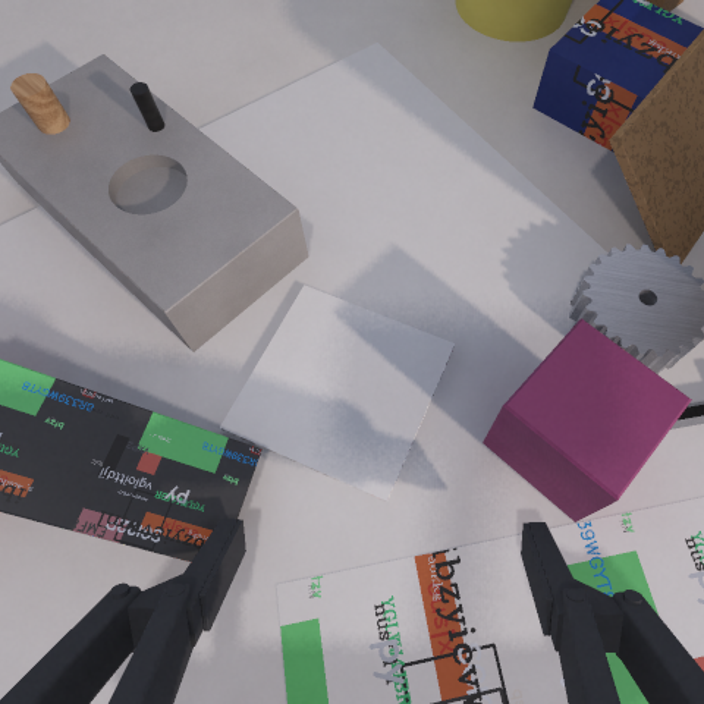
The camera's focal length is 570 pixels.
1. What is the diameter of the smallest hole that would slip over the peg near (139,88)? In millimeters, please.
7 millimeters
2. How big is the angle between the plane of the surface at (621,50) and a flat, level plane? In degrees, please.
0°
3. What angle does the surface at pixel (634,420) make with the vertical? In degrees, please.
90°
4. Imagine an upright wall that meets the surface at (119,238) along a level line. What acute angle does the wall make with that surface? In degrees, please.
90°
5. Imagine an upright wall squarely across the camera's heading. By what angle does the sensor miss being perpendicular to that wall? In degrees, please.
25°
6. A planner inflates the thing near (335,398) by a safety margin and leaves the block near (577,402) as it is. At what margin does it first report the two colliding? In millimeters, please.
26 millimeters
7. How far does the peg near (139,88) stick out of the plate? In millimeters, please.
19 millimeters
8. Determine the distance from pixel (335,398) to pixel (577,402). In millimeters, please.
96 millimeters
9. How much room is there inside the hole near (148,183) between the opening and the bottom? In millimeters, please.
7 millimeters
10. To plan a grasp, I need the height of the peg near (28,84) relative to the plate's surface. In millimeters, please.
20 millimeters
